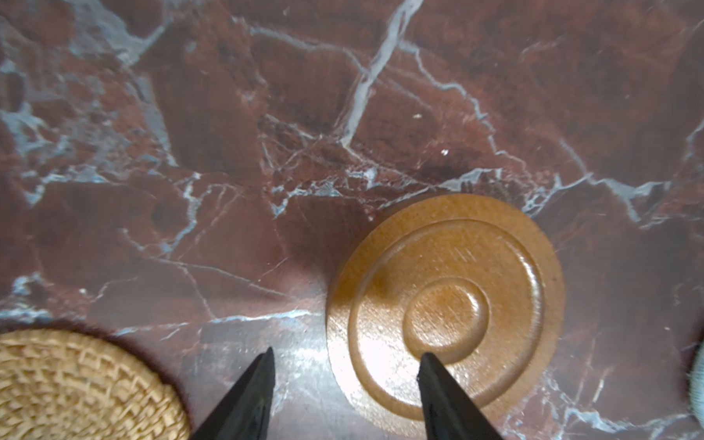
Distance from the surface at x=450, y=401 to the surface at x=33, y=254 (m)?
0.155

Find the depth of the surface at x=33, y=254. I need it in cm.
9.9

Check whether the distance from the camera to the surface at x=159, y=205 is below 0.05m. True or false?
False

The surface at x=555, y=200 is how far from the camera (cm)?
12.5

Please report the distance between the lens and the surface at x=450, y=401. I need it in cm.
7.0

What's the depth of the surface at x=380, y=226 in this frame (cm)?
10.4

